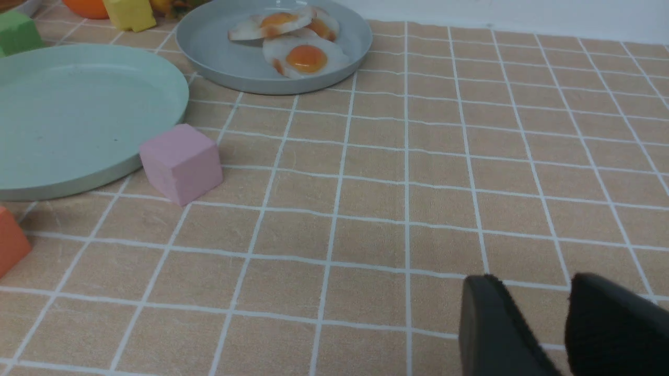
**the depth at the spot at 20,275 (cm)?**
Roughly 26.4 centimetres.

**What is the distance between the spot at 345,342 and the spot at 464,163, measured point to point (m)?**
Roughly 0.176 metres.

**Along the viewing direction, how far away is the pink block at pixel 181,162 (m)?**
Roughly 0.291 metres.

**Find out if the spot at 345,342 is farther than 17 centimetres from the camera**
Yes.

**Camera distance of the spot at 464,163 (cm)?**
Roughly 35.8 centimetres.

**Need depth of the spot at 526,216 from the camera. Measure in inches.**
Roughly 12.6 inches.

